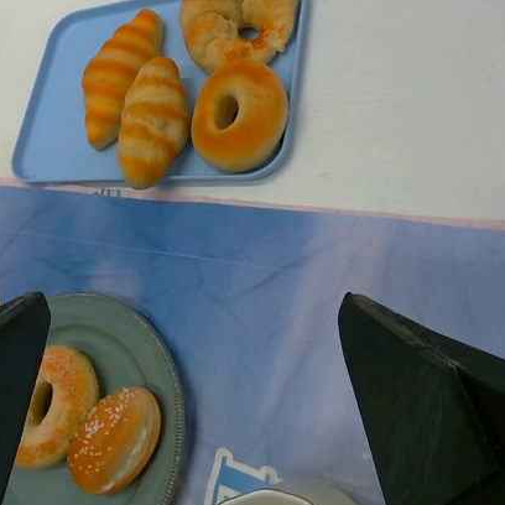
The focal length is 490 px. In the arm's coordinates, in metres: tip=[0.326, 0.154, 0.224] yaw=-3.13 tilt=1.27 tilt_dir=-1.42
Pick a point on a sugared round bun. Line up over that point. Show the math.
Sugared round bun: at (66, 385)
Where the gripper would land: (321, 374)
Gap right in the image ≈ -0.189 m
Gap up in the image ≈ -0.004 m
Image right, in the arm's axes = (cos(yaw), sin(yaw)) = (cos(-3.13), sin(-3.13)) = (-1.000, -0.012)
Image up, in the arm's axes = (-sin(yaw), cos(yaw)) = (0.012, -1.000)
Move = gap right × image right + gap up × image up = -0.189 × (-1.000, -0.012) + (-0.004) × (0.012, -1.000) = (0.189, 0.006) m
Target = tip + move = (0.326, 0.154) + (0.189, 0.006) = (0.515, 0.160) m
Distance to move = √(0.189² + 0.006²) = 0.189 m
Lined up before moving (within 0.02 m)? 0.189 ≥ 0.02, so no
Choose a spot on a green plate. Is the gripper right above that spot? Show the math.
Green plate: at (43, 503)
Where the gripper would land: (321, 374)
Gap right in the image ≈ -0.224 m
Gap up in the image ≈ -0.090 m
Image right, in the arm's axes = (cos(yaw), sin(yaw)) = (cos(-3.13), sin(-3.13)) = (-1.000, -0.012)
Image up, in the arm's axes = (-sin(yaw), cos(yaw)) = (0.012, -1.000)
Move = gap right × image right + gap up × image up = -0.224 × (-1.000, -0.012) + (-0.090) × (0.012, -1.000) = (0.223, 0.093) m
Target = tip + move = (0.326, 0.154) + (0.223, 0.093) = (0.549, 0.247) m
Distance to move = √(0.223² + 0.093²) = 0.242 m
Lined up (within 0.02 m)? 0.242 ≥ 0.02, so no
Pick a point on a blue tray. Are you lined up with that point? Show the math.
Blue tray: at (52, 152)
Where the gripper would land: (321, 374)
Gap right in the image ≈ -0.261 m
Gap up in the image ≈ 0.240 m
Image right, in the arm's axes = (cos(yaw), sin(yaw)) = (cos(-3.13), sin(-3.13)) = (-1.000, -0.012)
Image up, in the arm's axes = (-sin(yaw), cos(yaw)) = (0.012, -1.000)
Move = gap right × image right + gap up × image up = -0.261 × (-1.000, -0.012) + 0.240 × (0.012, -1.000) = (0.264, -0.237) m
Target = tip + move = (0.326, 0.154) + (0.264, -0.237) = (0.590, -0.083) m
Distance to move = √(0.264² + (-0.237)²) = 0.355 m
Lined up (within 0.02 m)? 0.355 ≥ 0.02, so no
